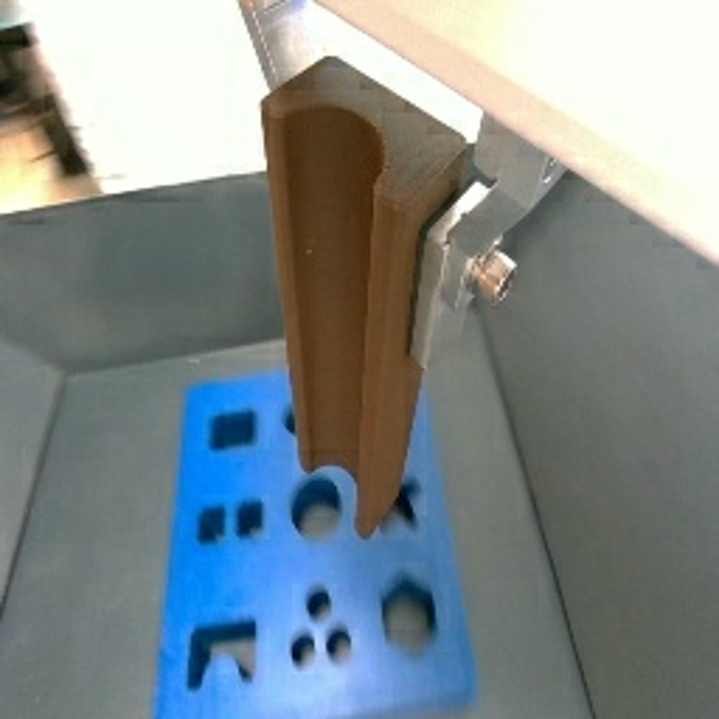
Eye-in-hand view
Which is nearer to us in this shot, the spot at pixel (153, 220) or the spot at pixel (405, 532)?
The spot at pixel (405, 532) is closer.
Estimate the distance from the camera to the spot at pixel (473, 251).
Depth: 10.5cm.
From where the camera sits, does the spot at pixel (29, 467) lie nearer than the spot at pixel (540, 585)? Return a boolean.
False
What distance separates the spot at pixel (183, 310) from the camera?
It's roughly 48.1cm from the lens.
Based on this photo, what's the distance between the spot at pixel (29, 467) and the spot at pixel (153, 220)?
I'd say 23.3cm.
